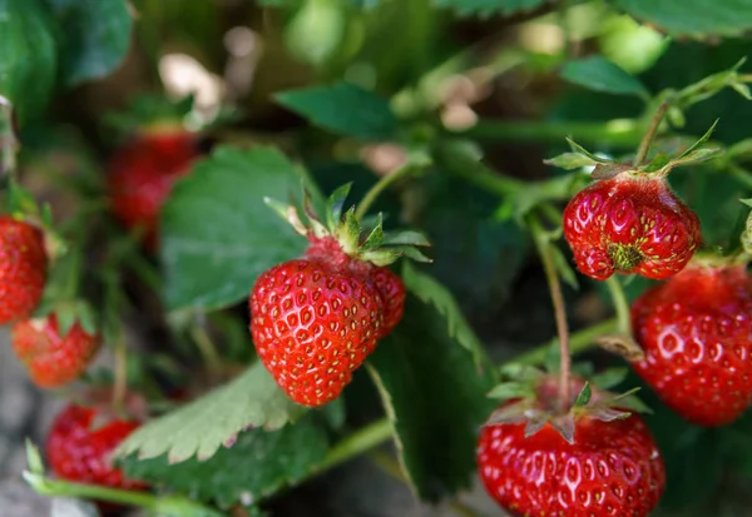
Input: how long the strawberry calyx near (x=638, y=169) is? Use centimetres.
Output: ~3.4 cm
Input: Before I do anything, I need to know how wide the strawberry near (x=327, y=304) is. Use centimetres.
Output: ~2.8 cm
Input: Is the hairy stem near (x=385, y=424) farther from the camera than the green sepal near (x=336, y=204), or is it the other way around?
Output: The hairy stem
